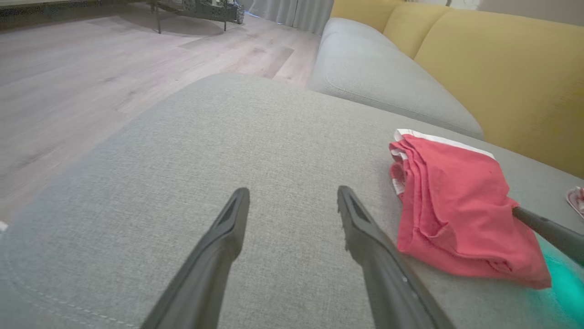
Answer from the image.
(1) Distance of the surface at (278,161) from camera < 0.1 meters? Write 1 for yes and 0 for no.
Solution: 0
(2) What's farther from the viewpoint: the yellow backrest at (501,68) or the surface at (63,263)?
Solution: The yellow backrest at (501,68).
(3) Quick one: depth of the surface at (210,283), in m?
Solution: Approximately 0.064 meters.
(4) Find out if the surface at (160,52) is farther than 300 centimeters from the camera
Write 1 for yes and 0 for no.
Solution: 0
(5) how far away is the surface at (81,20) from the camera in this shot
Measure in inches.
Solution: Approximately 61.6 inches.
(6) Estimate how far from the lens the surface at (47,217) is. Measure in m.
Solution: Approximately 0.178 meters.
